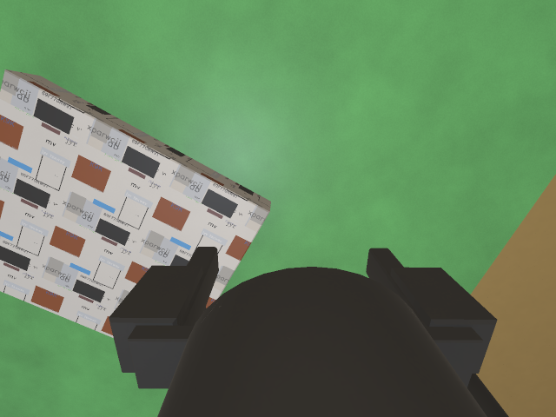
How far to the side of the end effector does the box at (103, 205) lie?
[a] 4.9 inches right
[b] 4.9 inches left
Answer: b
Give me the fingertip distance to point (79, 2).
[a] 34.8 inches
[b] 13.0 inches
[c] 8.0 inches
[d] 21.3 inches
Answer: c
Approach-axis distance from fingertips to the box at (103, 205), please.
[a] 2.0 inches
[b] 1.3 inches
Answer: a
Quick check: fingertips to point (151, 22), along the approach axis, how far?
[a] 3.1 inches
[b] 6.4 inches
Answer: a
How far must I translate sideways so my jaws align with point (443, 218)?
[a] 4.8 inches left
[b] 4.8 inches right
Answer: b
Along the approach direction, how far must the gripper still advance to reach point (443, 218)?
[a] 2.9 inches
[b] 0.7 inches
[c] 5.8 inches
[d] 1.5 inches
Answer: a
